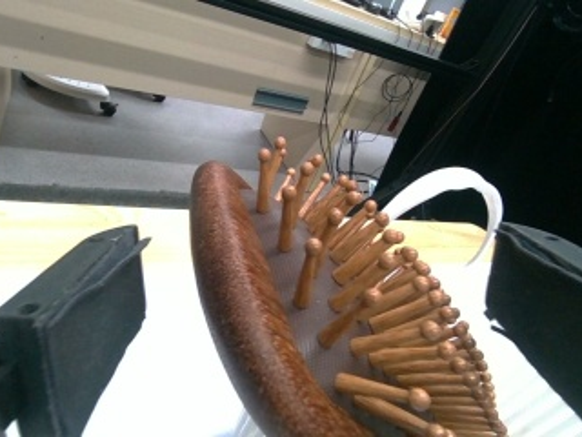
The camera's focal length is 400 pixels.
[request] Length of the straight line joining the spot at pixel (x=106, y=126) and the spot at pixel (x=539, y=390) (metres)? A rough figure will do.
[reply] 1.64 metres.
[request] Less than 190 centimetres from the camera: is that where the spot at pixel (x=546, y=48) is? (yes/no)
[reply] Yes.
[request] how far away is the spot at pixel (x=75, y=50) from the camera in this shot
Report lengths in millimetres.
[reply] 1066 millimetres.
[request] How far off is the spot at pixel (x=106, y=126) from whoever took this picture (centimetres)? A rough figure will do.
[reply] 156 centimetres.
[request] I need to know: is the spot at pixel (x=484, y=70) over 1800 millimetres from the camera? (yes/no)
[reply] No.
